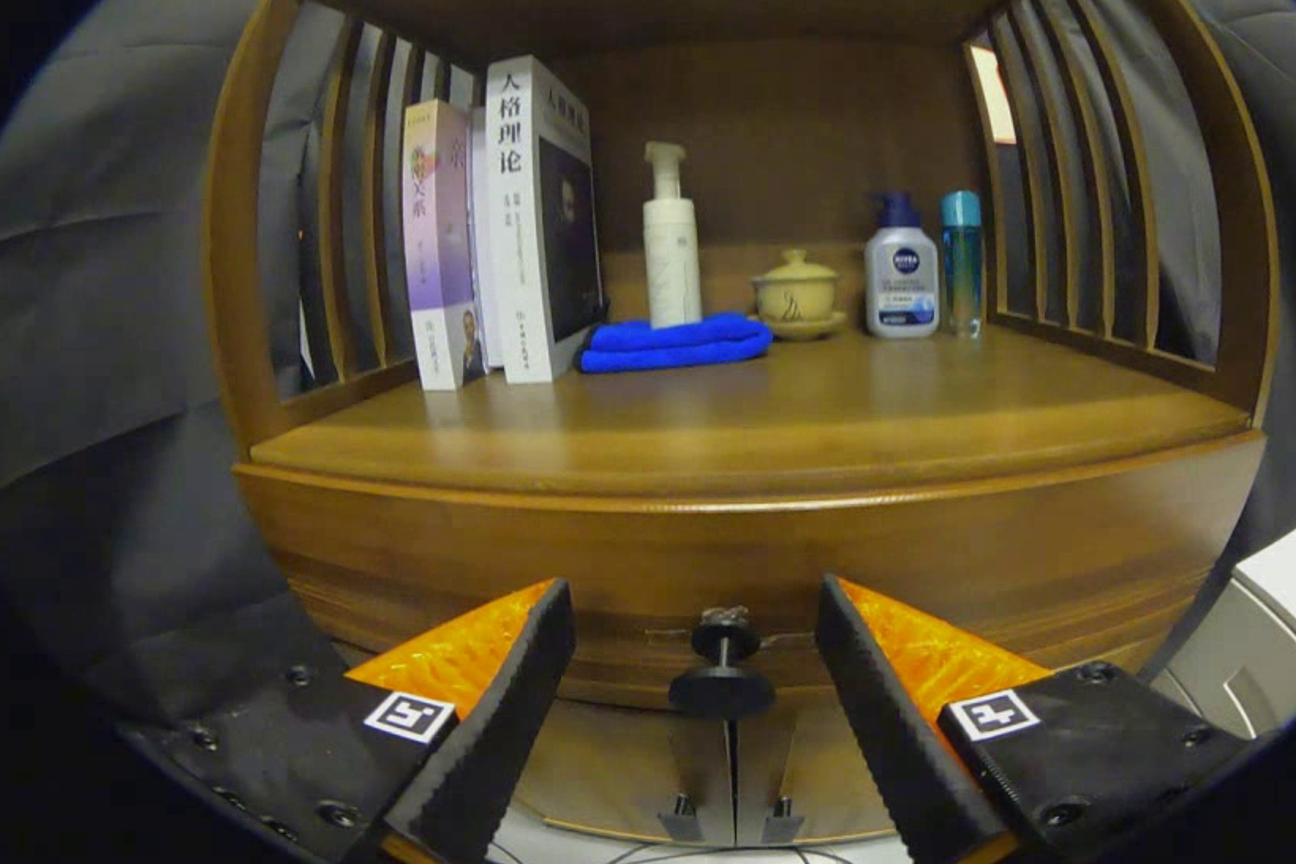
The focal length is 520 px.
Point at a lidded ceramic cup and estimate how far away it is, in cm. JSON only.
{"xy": [797, 296], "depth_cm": 39.4}
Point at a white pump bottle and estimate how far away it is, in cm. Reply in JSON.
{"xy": [670, 245], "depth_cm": 38.3}
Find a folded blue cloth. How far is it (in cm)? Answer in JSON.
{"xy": [677, 345], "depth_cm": 34.7}
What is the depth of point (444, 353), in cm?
31.4
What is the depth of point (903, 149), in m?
0.44
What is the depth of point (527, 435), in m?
0.23
